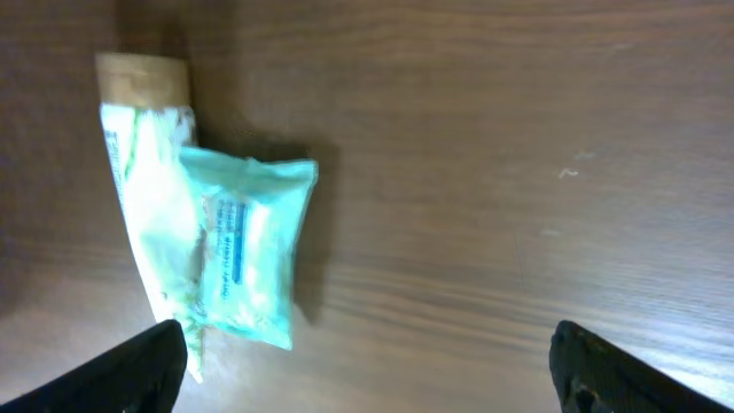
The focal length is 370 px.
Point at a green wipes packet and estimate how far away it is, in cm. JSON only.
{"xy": [250, 194], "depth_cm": 21.3}
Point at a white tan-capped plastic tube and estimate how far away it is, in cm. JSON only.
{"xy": [146, 114], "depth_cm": 21.0}
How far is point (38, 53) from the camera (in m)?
0.279
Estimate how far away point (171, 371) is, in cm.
9.0
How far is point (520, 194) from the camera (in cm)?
20.2
